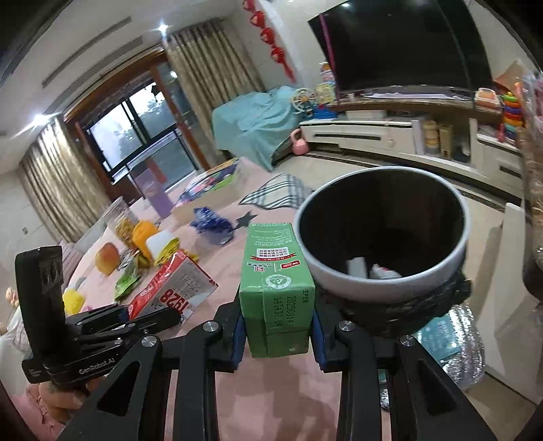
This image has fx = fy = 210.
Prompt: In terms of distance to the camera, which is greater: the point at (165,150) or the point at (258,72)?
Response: point at (165,150)

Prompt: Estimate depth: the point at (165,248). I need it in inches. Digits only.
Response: 12.1

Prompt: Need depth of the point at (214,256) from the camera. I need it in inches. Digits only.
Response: 11.7

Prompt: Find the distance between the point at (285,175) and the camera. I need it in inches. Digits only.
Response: 17.0

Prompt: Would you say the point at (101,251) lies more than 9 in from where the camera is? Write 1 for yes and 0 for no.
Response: 1

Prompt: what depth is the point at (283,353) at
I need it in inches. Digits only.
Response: 3.9

